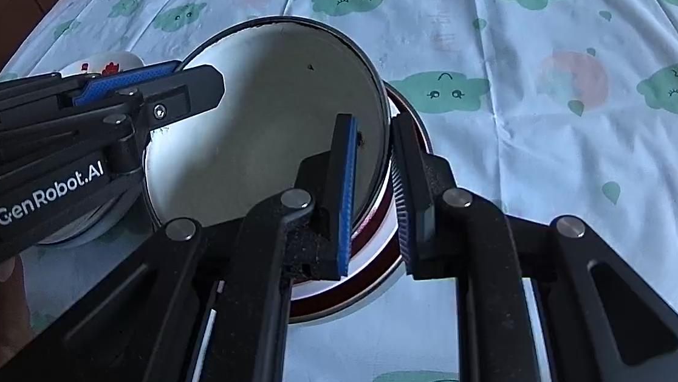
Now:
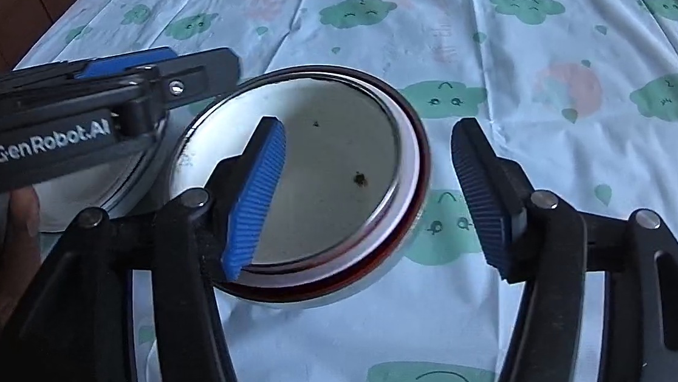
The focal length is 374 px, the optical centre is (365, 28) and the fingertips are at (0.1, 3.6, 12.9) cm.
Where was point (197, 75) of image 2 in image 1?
[179, 97]
